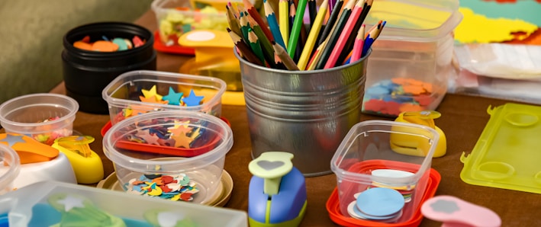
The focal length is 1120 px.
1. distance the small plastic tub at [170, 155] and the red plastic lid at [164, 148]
0.9 cm
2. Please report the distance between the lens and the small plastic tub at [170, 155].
110.3 cm
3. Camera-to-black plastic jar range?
117.5 cm
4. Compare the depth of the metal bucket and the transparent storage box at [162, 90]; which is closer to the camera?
the metal bucket
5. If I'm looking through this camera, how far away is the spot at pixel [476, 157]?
109.1 cm
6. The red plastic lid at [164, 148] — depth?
110.3 cm
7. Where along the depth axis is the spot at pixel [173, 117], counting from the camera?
110.3 cm
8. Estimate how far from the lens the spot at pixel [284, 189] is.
98.0 cm
